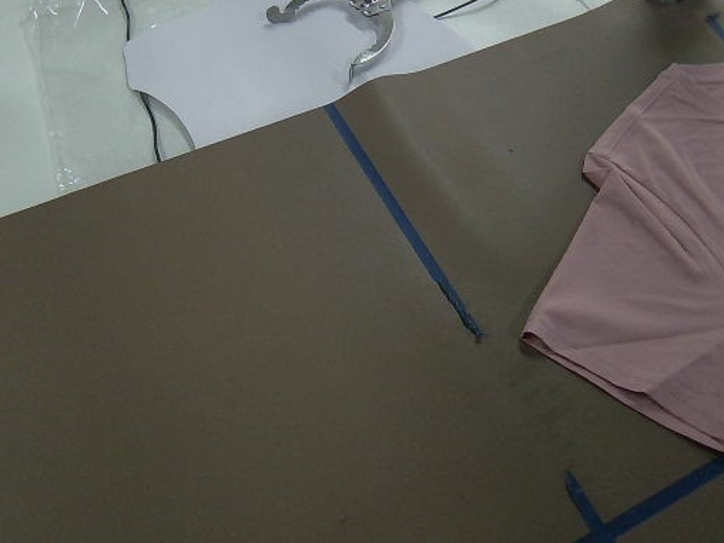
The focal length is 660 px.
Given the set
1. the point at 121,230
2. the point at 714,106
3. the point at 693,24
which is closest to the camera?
the point at 121,230

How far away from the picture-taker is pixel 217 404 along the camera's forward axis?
0.46 meters

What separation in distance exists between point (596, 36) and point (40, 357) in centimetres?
57.3

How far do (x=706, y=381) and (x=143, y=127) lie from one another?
57.0 centimetres

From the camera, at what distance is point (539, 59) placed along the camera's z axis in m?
0.63

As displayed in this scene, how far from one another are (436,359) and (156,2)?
1.925 ft

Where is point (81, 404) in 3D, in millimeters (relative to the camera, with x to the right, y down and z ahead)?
(-191, 90, 449)

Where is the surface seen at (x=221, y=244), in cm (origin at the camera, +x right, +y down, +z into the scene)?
(-11.0, -2.1, 51.4)

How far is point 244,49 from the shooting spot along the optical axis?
755mm

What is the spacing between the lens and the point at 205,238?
516 mm

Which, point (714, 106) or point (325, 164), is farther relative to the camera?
point (714, 106)

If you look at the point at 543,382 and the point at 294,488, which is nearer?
the point at 294,488

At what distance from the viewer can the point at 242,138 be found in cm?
56.4

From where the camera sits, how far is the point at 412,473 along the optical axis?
0.44 meters

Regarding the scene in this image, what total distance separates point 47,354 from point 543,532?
0.35 metres

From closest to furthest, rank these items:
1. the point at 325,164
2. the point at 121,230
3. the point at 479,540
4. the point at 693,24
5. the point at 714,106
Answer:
the point at 479,540 < the point at 121,230 < the point at 325,164 < the point at 714,106 < the point at 693,24

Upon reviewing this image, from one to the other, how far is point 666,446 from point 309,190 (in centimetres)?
32.1

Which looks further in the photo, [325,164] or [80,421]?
[325,164]

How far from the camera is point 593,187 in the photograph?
1.846ft

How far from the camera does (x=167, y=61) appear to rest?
0.74 m

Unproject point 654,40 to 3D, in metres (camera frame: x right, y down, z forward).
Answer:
(0.286, -0.226, 0.651)

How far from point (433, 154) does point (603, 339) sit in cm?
20.3

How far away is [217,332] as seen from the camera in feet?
1.57
